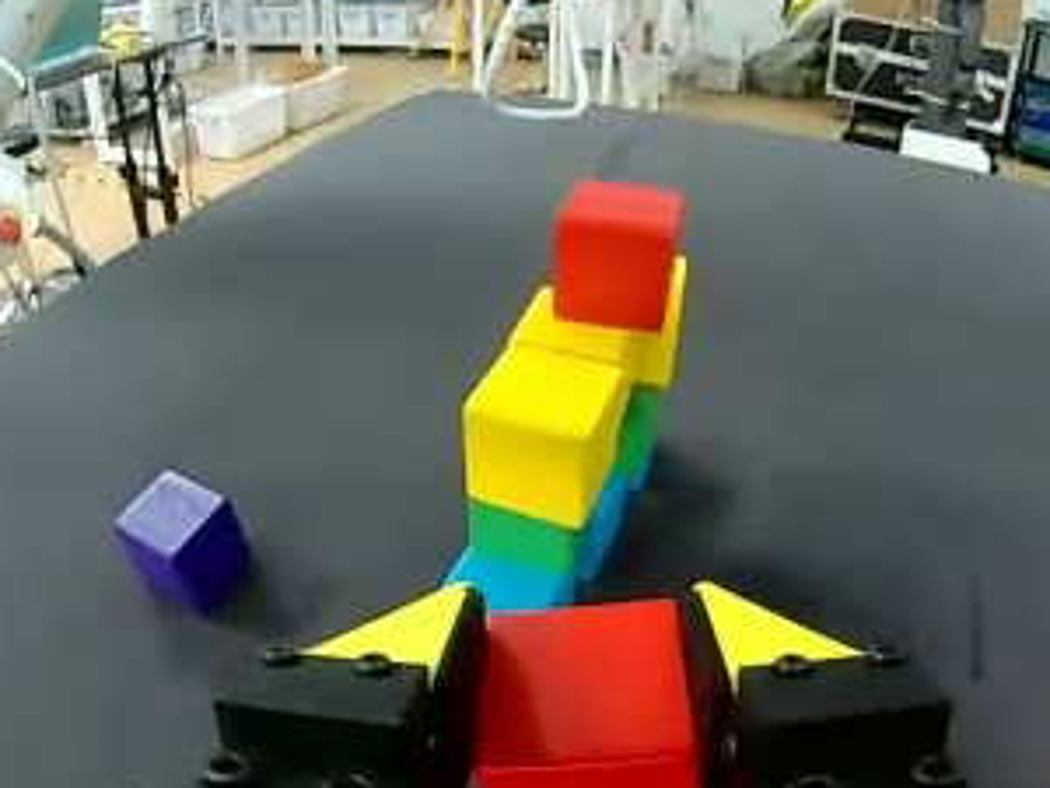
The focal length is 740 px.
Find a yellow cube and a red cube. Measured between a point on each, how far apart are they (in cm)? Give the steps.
Yellow cube: pixel (544, 411), depth: about 16.5 cm
Red cube: pixel (614, 229), depth: about 18.4 cm
Difference across the image: about 4.6 cm
Depth difference = 18.4 - 16.5 = 1.9 cm
Total distance = sqrt(difference across the image^2 + depth difference^2) = sqrt(4.6^2 + 1.9^2) = 5.0 cm
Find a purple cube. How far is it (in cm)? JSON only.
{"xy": [180, 527], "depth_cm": 19.5}
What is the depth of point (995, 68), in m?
3.235
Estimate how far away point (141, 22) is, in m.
1.221
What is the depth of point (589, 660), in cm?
9.7
